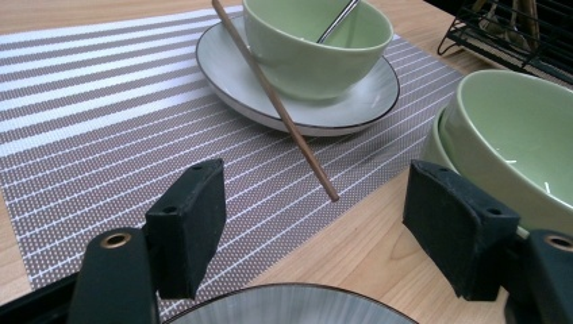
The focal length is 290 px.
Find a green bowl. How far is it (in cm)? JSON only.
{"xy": [311, 70], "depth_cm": 21.1}
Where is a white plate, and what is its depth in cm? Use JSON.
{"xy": [339, 116], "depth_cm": 25.4}
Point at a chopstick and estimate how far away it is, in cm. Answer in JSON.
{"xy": [269, 91], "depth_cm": 21.1}
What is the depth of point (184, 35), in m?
0.311
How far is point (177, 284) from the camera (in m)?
0.072
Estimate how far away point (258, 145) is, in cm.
22.6
